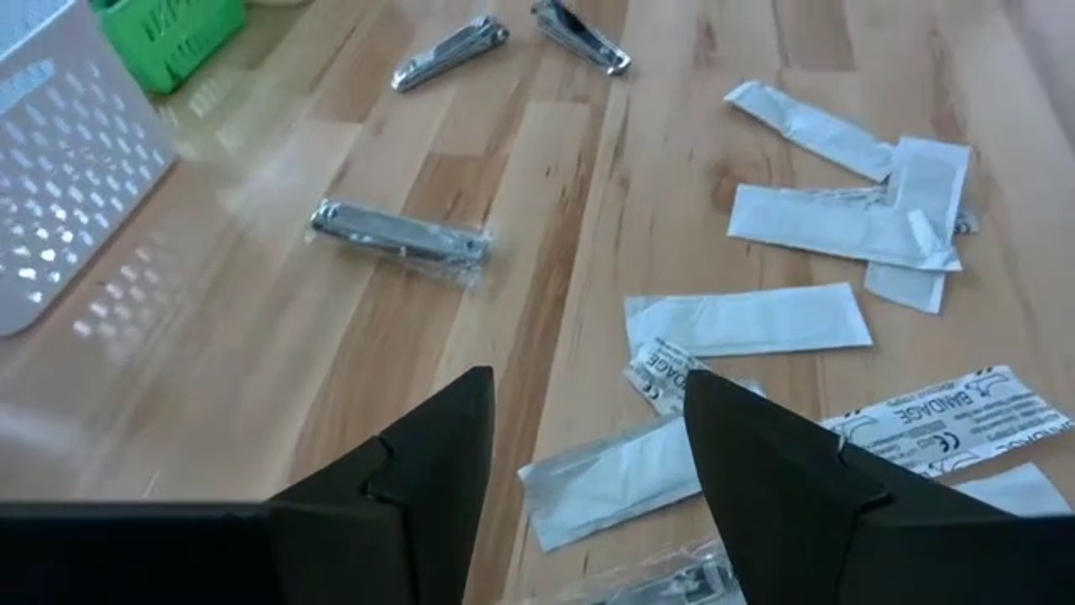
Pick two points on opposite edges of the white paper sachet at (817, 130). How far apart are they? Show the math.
Real size ≈ 8.7 cm
Edges: (735, 89), (891, 167)
Size in pixels = √((891 - 735)² + (167 - 89)²) = 174 px
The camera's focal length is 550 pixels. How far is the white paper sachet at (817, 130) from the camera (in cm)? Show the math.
Distance = focal length · real size / size in pixels = 550 · 8.7 / 174 = 27.5 cm
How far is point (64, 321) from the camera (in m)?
0.239
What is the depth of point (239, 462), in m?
0.197
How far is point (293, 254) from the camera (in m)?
0.251
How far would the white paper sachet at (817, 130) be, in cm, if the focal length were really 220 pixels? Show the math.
Distance = focal length · real size / size in pixels = 220 · 8.7 / 174 = 11.0 cm
